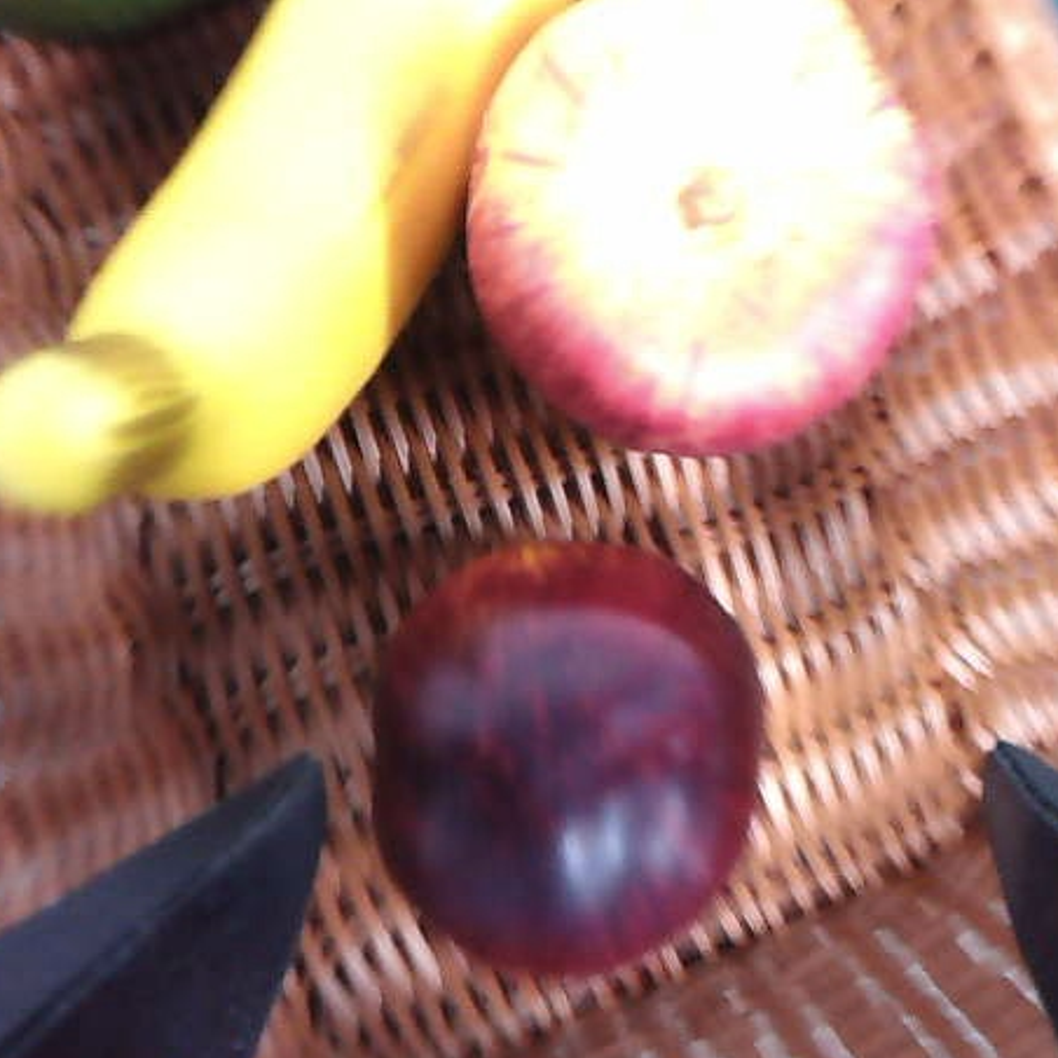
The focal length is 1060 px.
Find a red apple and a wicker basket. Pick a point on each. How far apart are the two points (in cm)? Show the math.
Red apple: at (701, 204), depth ≈ 13.7 cm
Wicker basket: at (1019, 551), depth ≈ 18.5 cm
Difference across the image ≈ 7.3 cm
Depth difference = 18.5 - 13.7 = 4.8 cm
Total distance = sqrt(difference across the image^2 + depth difference^2) = sqrt(7.3^2 + 4.8^2) = 8.7 cm
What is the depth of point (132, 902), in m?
0.089
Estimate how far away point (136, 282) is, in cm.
12.3
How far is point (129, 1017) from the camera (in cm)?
8.5
